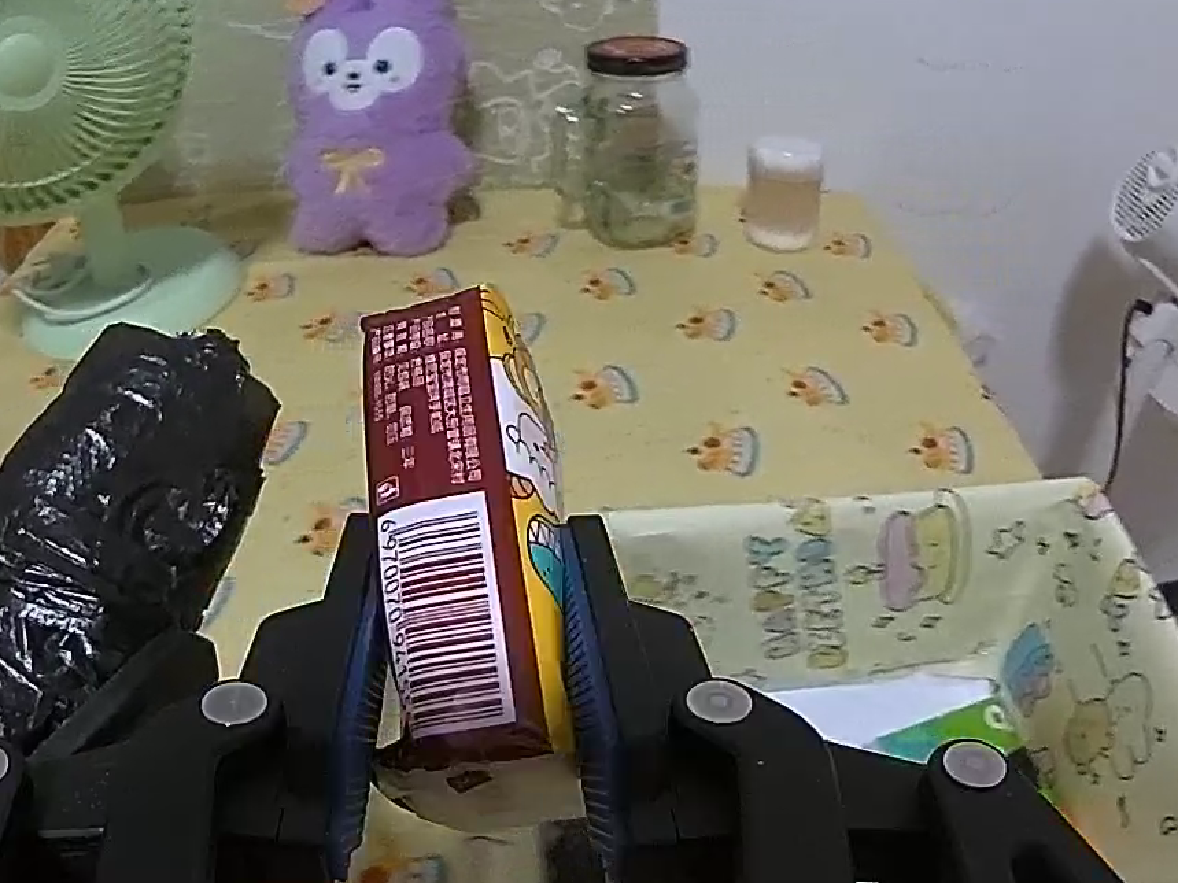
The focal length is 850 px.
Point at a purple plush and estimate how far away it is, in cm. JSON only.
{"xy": [381, 66], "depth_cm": 57.8}
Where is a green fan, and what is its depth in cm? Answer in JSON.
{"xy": [23, 17], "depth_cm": 37.9}
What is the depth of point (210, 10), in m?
0.644
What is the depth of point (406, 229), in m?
0.605
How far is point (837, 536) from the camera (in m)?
0.228
